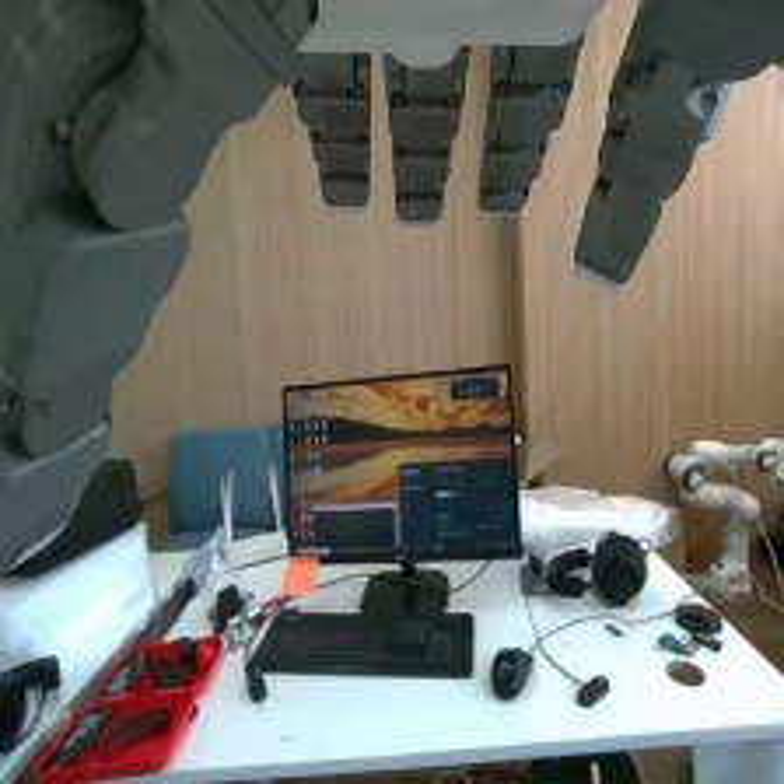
Query: From the camera, how far is the black-framed monitor?
A. 69.6 cm
B. 110.9 cm
C. 43.7 cm
Result: B.
Query: What's the span of the black-framed monitor along its longest direction?
A. 37.4 cm
B. 75.7 cm
C. 53.2 cm
Result: C.
